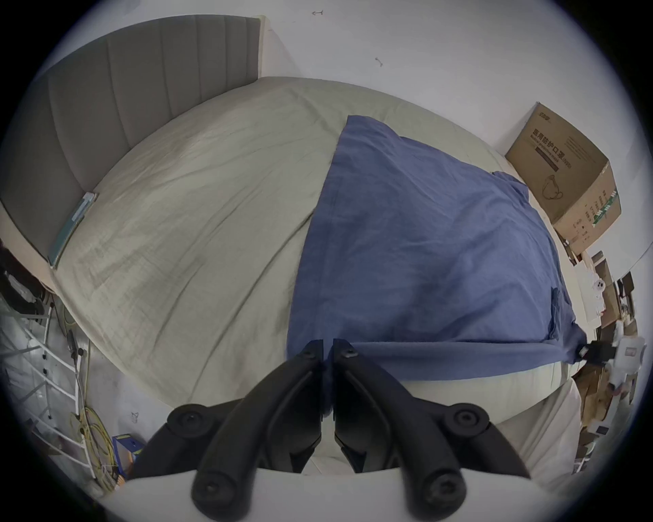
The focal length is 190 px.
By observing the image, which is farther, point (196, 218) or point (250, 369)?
point (196, 218)

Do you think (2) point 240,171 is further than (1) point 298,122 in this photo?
No

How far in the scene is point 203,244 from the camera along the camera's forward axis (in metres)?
0.162

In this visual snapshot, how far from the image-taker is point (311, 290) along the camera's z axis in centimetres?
15.7

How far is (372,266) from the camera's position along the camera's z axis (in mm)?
179

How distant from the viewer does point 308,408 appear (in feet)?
0.235

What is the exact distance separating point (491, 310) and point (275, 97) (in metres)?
0.671

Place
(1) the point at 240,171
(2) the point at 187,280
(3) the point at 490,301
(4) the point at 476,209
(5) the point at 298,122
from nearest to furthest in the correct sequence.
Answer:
(2) the point at 187,280 → (3) the point at 490,301 → (1) the point at 240,171 → (4) the point at 476,209 → (5) the point at 298,122

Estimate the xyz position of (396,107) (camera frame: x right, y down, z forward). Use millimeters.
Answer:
(258, -571, 535)

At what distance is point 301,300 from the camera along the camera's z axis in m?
0.151

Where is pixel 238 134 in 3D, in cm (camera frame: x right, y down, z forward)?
(-15.5, -22.5, 27.1)

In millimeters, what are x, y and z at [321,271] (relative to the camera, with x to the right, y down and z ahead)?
(-5, 8, 166)

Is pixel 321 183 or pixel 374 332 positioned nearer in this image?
pixel 374 332

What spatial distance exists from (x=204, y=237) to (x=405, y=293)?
0.202 metres

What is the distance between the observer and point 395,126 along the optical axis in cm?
39.6

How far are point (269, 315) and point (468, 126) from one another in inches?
50.33

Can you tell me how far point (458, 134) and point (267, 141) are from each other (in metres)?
0.793

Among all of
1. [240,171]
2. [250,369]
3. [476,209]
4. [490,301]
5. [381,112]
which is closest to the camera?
[250,369]

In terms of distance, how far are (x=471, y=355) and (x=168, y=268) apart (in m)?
0.298

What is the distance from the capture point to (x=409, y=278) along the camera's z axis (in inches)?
7.09

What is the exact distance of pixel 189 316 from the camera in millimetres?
128

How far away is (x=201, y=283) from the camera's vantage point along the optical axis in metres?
0.144
